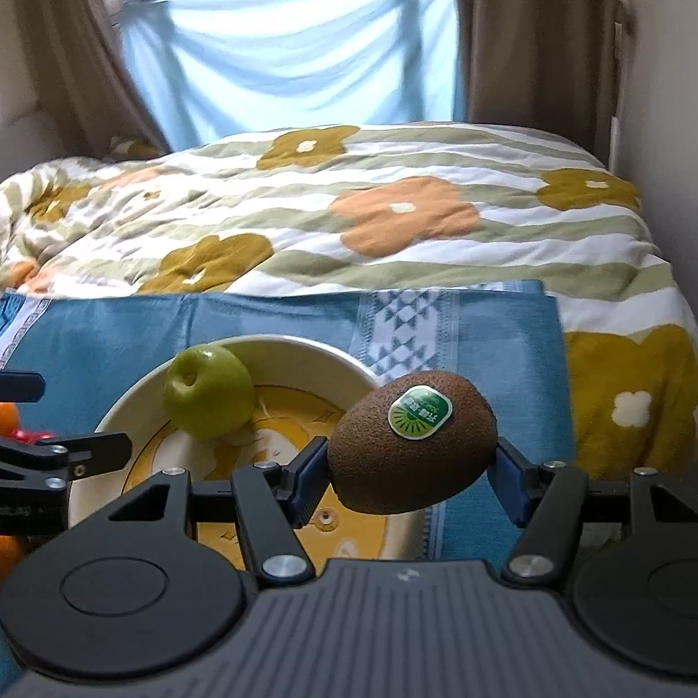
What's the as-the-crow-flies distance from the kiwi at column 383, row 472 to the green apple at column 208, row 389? roughly 5 inches
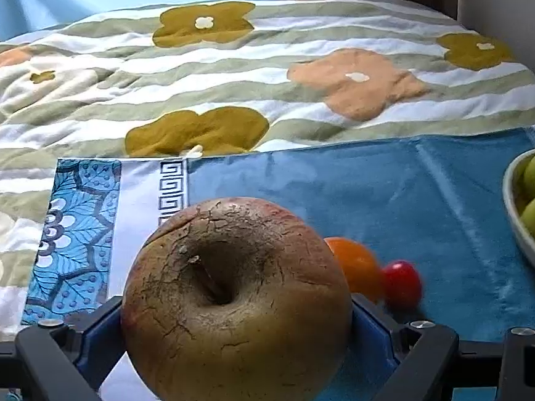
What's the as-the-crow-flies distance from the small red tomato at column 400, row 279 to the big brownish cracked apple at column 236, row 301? roughly 9 inches
